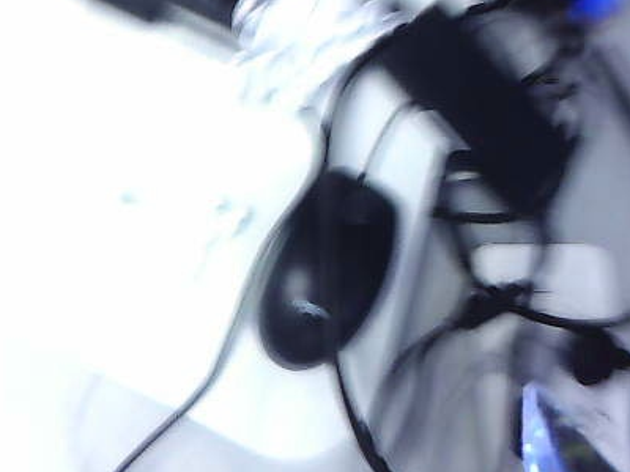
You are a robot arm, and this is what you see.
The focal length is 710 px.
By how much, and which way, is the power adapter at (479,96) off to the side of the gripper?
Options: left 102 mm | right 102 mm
right 102 mm
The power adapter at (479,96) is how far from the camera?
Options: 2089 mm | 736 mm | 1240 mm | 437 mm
437 mm
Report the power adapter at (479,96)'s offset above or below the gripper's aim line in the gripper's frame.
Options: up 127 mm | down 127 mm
down 127 mm
